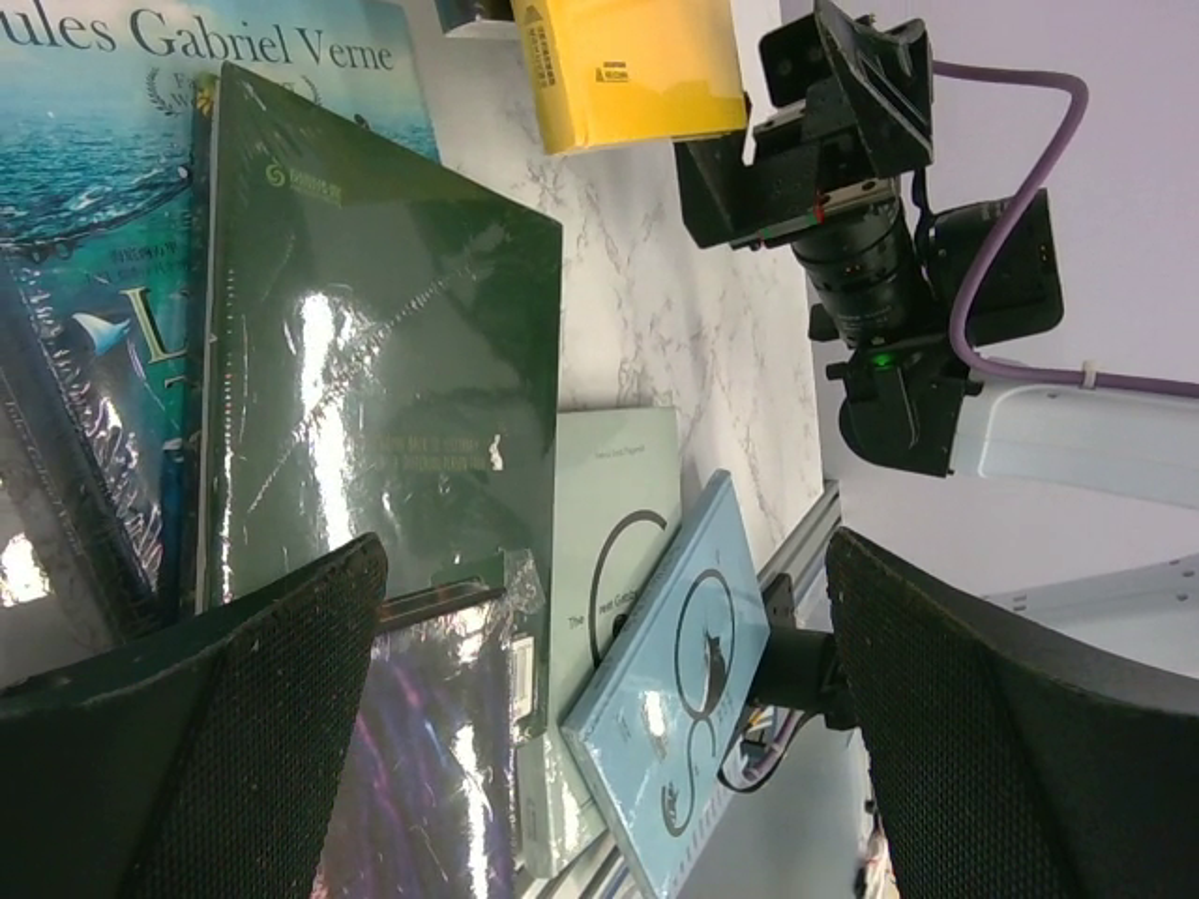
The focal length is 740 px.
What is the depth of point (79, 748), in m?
0.064
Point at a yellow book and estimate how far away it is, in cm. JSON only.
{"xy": [622, 70], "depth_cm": 23.8}
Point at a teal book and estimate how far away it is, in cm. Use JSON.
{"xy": [619, 510], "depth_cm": 39.4}
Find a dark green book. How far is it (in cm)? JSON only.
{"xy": [381, 360], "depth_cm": 22.7}
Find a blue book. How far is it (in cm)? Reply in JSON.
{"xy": [647, 731], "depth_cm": 38.9}
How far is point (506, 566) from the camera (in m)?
0.283
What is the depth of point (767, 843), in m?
0.640
